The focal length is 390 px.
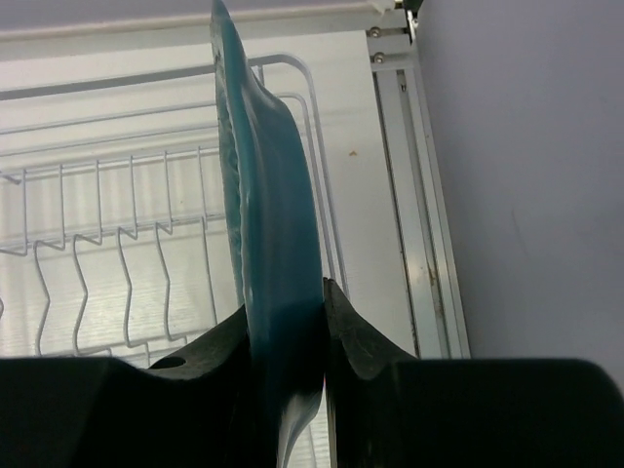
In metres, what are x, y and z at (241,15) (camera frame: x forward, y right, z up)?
(0.382, -0.073, 0.222)

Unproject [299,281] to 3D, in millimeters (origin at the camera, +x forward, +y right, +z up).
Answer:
(105, -4, -12)

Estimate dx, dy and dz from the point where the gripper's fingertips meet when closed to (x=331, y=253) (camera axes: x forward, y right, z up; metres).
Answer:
(0.200, 0.022, 0.004)

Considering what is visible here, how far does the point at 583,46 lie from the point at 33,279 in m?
0.44

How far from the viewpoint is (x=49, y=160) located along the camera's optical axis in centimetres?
35.5

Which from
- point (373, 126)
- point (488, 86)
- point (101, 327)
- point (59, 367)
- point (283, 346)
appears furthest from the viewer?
point (373, 126)

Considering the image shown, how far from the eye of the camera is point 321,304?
113 mm

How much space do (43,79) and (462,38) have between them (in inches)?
15.31

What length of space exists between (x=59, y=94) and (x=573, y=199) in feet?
1.43

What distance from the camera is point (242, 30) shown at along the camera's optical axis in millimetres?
386

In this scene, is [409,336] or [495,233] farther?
[409,336]

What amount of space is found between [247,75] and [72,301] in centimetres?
32.3

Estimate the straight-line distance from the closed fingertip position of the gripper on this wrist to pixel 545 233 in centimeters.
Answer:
18.4

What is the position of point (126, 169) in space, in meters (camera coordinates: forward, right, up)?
(0.356, -0.174, 0.063)

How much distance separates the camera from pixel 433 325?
0.35m

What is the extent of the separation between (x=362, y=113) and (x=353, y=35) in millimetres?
84

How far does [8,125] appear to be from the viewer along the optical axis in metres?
0.36

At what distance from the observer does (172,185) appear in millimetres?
355

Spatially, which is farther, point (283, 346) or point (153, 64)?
point (153, 64)

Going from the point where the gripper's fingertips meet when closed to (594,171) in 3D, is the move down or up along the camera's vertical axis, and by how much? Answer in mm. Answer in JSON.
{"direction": "up", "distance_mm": 54}

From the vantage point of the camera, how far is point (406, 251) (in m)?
0.36

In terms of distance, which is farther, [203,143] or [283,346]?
[203,143]

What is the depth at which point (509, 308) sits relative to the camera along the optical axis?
296mm

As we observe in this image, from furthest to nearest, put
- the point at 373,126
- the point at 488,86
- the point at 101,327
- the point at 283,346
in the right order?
the point at 373,126
the point at 101,327
the point at 488,86
the point at 283,346

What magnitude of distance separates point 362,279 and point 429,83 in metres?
0.20

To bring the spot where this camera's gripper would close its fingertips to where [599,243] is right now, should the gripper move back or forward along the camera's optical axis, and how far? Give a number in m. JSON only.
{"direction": "forward", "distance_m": 0.056}

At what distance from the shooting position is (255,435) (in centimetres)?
7.5
